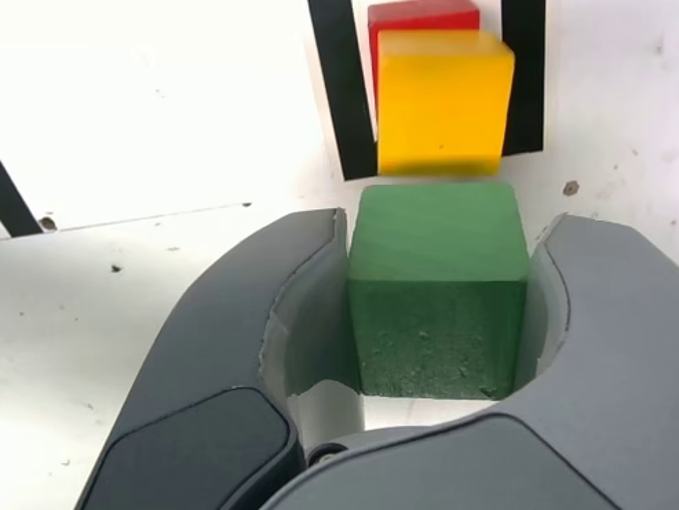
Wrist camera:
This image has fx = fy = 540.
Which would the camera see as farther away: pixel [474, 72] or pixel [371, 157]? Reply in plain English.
Pixel [371, 157], I'd say.
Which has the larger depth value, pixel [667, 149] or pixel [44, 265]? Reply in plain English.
pixel [44, 265]
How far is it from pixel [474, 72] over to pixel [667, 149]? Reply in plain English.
They're about 5.9 in apart.
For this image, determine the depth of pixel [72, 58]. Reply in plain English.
The camera is 9.6 in from pixel [72, 58].
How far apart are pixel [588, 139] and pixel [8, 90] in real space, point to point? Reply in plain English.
They're about 10.8 in apart.
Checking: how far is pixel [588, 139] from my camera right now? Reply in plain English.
Approximately 10.0 in.
